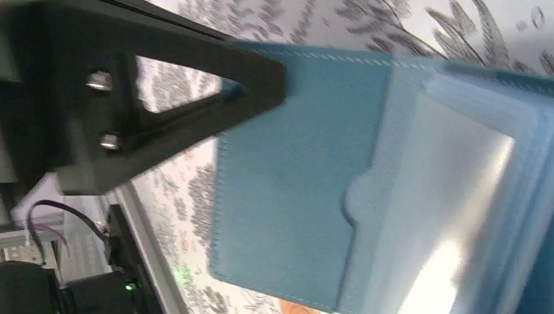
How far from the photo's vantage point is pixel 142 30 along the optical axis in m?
0.13

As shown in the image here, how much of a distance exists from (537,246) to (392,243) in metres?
0.05

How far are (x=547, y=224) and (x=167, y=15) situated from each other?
0.13m

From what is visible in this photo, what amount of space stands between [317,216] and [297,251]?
17 millimetres

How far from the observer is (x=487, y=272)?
104 millimetres

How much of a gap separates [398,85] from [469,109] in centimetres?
3.5

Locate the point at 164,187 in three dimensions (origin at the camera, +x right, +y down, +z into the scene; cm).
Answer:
(-9.1, 2.5, 33.7)

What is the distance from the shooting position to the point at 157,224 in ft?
1.17

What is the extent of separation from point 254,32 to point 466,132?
0.14 metres

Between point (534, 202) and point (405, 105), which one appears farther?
point (405, 105)

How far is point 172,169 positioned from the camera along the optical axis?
1.057 ft

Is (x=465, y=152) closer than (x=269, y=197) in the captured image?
Yes

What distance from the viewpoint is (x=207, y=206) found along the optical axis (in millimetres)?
281

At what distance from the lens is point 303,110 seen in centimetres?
16.0

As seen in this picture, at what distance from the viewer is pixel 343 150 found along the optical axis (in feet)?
0.52

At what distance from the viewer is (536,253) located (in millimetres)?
101

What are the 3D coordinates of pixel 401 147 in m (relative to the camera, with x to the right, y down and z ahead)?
(0.041, -0.003, 0.150)

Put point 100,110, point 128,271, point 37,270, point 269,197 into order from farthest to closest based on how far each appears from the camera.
point 128,271 → point 37,270 → point 269,197 → point 100,110

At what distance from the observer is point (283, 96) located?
6.22 inches

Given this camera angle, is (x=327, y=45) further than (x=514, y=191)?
Yes

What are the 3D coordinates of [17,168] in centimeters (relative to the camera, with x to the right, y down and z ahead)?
(-8.0, 0.3, 12.3)

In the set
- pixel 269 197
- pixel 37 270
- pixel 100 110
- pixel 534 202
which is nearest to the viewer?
pixel 534 202

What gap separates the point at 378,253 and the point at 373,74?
0.06 m
